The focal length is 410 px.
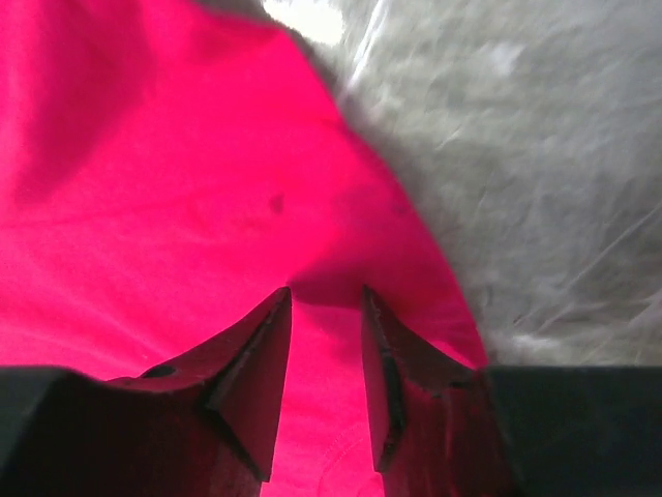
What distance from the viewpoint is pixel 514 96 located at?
11.2 centimetres

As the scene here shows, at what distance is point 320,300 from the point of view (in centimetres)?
15.7

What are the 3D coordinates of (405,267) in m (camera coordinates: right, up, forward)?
(0.023, -0.007, 0.142)

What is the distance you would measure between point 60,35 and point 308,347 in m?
0.139

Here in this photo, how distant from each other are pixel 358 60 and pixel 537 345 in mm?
116

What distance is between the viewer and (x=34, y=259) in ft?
0.584

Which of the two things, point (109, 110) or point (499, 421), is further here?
point (109, 110)

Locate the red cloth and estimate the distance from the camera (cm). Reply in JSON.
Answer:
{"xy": [155, 154], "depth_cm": 14.4}

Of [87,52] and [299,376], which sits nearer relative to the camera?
[87,52]

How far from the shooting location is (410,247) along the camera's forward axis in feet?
0.456

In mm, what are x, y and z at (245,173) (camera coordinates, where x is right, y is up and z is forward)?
(-32, 25, 141)

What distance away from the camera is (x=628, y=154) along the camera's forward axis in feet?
0.368

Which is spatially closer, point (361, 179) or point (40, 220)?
point (361, 179)

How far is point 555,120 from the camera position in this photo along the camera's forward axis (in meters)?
0.112

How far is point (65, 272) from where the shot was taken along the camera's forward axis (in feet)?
0.585

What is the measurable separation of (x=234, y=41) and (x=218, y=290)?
0.093 metres

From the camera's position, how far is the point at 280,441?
19.7cm
